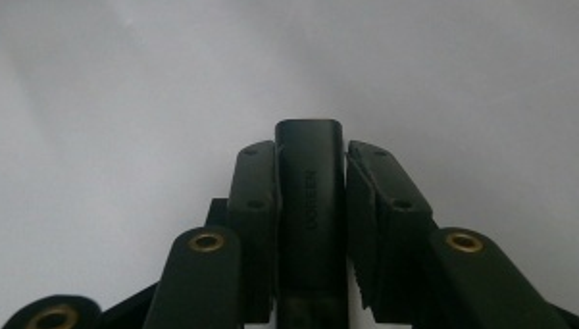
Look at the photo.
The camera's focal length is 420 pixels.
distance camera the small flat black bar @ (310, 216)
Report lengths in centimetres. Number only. 9.1
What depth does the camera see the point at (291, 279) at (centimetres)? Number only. 8.5
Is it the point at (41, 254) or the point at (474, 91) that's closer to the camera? point at (41, 254)
